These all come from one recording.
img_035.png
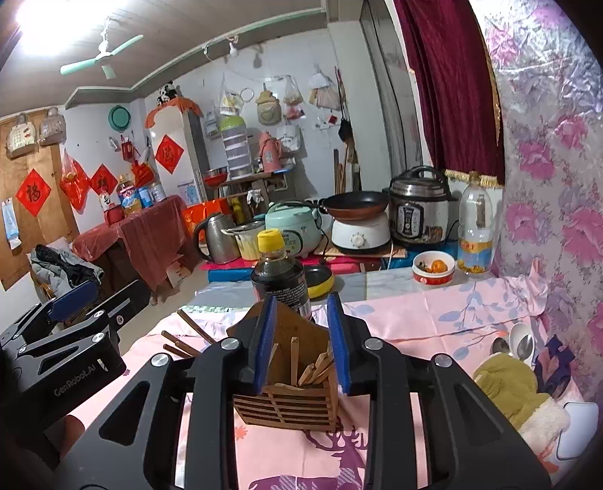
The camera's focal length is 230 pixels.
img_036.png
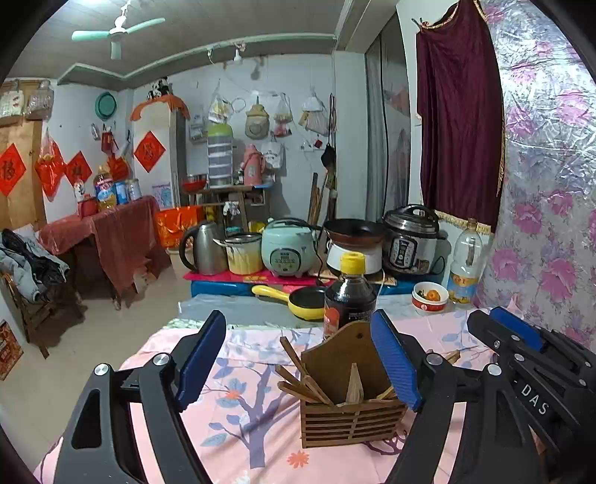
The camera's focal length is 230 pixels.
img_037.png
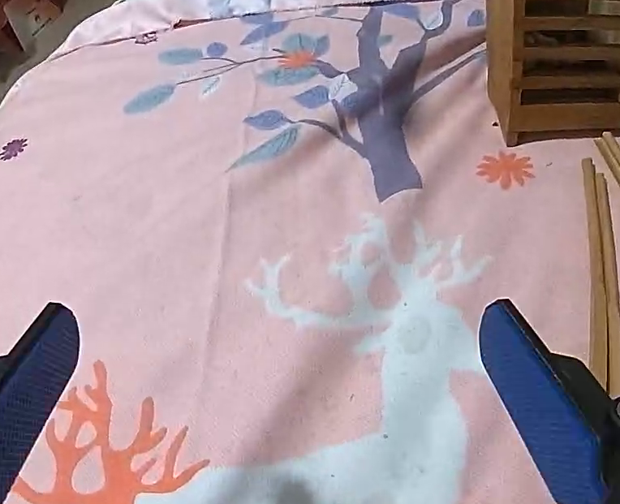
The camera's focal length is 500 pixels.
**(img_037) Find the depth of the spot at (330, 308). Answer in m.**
Estimated at 0.20 metres.

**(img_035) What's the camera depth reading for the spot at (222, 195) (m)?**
Its depth is about 2.31 metres.

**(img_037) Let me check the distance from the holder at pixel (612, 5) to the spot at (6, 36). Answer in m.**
Around 1.99 metres.

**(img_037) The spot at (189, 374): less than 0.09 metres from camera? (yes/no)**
No

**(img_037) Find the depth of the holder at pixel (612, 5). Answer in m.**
Around 0.19 metres.

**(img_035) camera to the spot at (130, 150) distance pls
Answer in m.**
The spot at (130, 150) sits about 2.18 metres away.

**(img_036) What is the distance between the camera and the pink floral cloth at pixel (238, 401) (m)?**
That's 0.34 metres.

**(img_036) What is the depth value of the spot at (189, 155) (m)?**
Its depth is about 2.14 metres.

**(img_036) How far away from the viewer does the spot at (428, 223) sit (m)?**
The camera is 0.82 metres from the spot at (428, 223).

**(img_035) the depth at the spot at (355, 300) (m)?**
It's roughly 0.57 metres from the lens.

